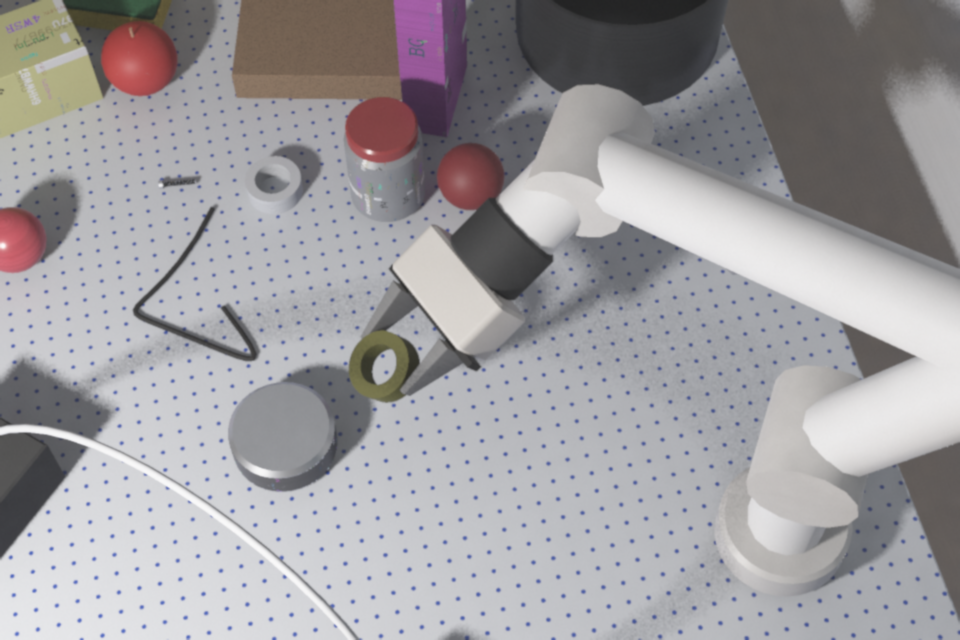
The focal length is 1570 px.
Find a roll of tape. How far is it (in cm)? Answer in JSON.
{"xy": [366, 361], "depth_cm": 122.5}
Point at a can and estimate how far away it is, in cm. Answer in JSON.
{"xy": [283, 436], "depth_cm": 124.1}
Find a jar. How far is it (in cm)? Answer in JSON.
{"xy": [384, 159], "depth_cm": 130.2}
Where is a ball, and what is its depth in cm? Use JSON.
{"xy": [20, 240], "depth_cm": 132.0}
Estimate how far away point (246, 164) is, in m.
1.418
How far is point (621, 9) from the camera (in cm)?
150.1
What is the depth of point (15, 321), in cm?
133.7
